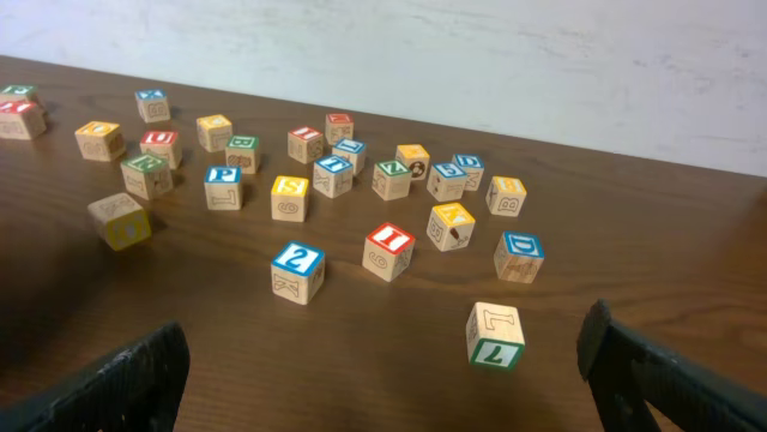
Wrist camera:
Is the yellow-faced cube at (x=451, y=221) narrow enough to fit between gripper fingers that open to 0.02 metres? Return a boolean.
False
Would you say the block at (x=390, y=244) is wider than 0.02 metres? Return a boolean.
True
